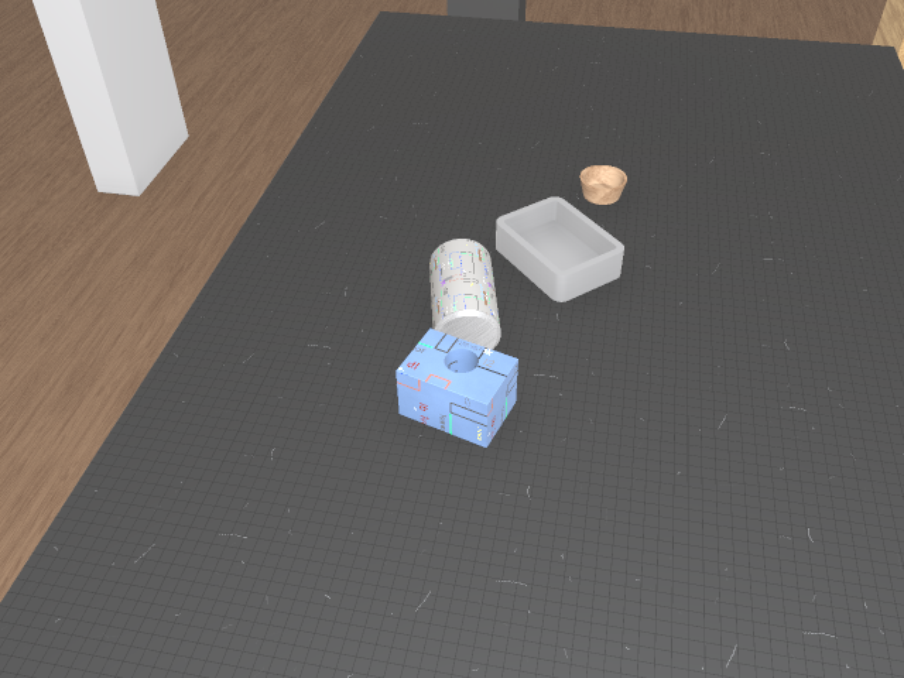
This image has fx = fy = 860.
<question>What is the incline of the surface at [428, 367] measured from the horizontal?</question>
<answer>Approx. 0°</answer>
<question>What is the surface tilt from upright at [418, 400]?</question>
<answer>Approx. 0°</answer>
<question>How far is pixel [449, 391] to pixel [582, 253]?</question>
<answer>Approx. 0.303 m</answer>
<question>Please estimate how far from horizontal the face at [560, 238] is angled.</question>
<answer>Approx. 0°</answer>
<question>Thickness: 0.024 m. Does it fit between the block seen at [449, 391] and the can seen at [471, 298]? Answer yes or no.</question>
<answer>No</answer>
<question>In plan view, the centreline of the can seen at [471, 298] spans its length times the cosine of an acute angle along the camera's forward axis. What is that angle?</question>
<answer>Approx. 2°</answer>
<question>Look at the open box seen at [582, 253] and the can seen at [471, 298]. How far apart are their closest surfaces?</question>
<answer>Approx. 0.043 m</answer>
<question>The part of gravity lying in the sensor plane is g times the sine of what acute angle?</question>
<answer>Approx. 47°</answer>
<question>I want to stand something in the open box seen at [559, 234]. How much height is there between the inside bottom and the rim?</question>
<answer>Approx. 0.028 m</answer>
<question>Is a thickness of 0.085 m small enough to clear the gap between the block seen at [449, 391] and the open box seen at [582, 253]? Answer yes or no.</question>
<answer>Yes</answer>
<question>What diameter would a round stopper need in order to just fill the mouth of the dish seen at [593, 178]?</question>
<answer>Approx. 0.051 m</answer>
